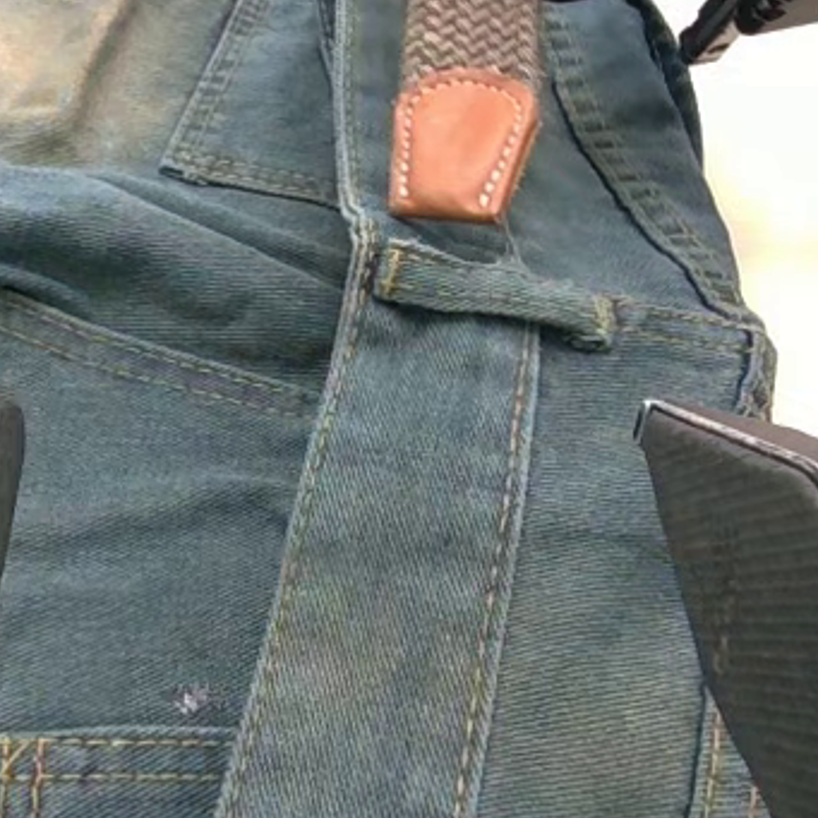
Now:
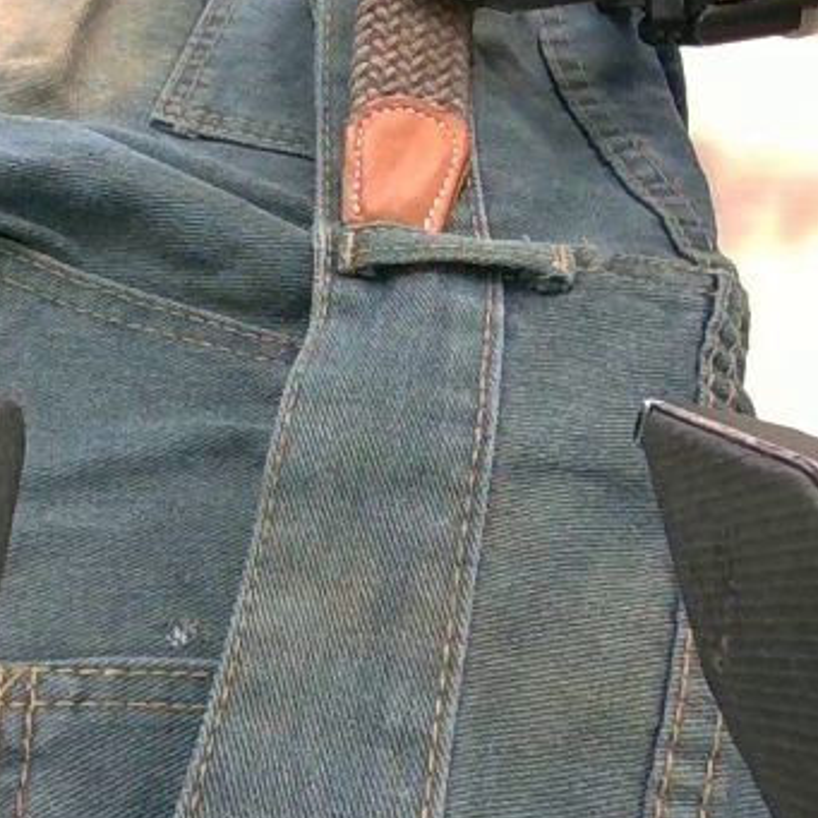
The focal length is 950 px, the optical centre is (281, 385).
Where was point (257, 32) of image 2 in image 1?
[267, 76]
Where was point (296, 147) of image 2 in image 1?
[306, 192]
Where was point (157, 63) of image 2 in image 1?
[166, 109]
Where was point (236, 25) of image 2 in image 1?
[245, 69]
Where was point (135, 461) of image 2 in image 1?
[144, 518]
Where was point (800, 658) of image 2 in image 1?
on the gripper
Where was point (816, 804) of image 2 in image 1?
on the gripper
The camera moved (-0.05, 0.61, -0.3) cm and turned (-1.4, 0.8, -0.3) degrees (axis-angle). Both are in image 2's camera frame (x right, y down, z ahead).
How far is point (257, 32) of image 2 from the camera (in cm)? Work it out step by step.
Match in image 1: (267, 76)
Lens distortion: small
Corrected for the turn = (267, 76) rotated by (1.4, -0.8, 0.3) degrees = (255, 50)
Parallax in y = 50 - 32 = 18 px
Pixels from centre = 50 - 385 = -335 px
Depth = (focal length × move down - pixels from centre × move ahead) / parallax = (950 × 0.61 - (-335) × (-0.3)) / 18 = (579.5 - 100.5) / 18 = 479 / 18 = 26.6 cm
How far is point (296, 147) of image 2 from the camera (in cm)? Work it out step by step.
Match in image 1: (306, 192)
Lens distortion: small
Corrected for the turn = (306, 192) rotated by (1.4, -0.8, 0.3) degrees = (294, 168)
Parallax in y = 168 - 147 = 21 px
Pixels from centre = 168 - 385 = -217 px
Depth = (focal length × move down - pixels from centre × move ahead) / parallax = (950 × 0.61 - (-217) × (-0.3)) / 21 = (579.5 - 65.1) / 21 = 514.4 / 21 = 24.5 cm
